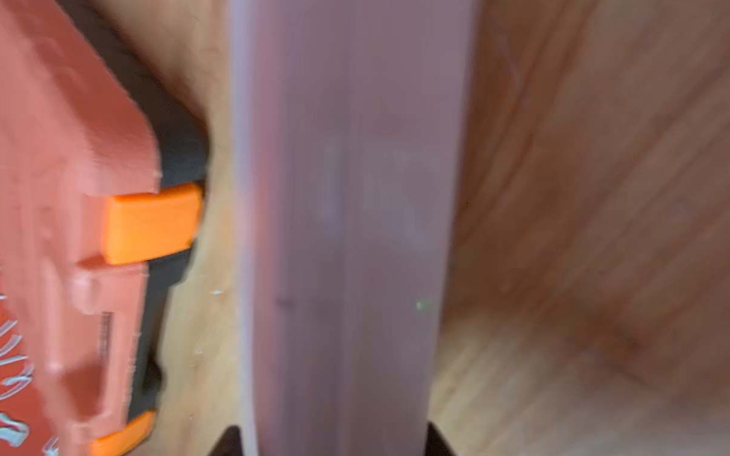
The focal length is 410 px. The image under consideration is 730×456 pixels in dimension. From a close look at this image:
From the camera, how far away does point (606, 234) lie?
9.1cm

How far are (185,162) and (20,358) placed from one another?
562mm

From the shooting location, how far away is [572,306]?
9.8 cm

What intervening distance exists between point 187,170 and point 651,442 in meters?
0.171

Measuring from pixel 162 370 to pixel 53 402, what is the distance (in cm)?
7.6

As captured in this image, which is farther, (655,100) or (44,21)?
(44,21)

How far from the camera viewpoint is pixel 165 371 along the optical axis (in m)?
0.272

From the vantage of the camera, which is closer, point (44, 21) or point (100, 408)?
point (44, 21)

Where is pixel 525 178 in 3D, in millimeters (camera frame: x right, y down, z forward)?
(37, -11, 99)

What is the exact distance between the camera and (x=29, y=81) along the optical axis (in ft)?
0.522

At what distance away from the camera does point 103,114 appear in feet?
0.479

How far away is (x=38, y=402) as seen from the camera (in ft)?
1.971

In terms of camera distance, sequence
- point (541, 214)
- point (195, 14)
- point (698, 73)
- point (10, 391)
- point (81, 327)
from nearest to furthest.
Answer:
point (698, 73), point (541, 214), point (195, 14), point (81, 327), point (10, 391)

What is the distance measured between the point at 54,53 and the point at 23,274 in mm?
161

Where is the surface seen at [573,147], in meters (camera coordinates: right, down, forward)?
(0.045, -0.016, 0.091)

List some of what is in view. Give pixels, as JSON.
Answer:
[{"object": "pencil case", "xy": [348, 238]}]

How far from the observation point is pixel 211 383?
228 millimetres

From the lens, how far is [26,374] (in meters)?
0.547
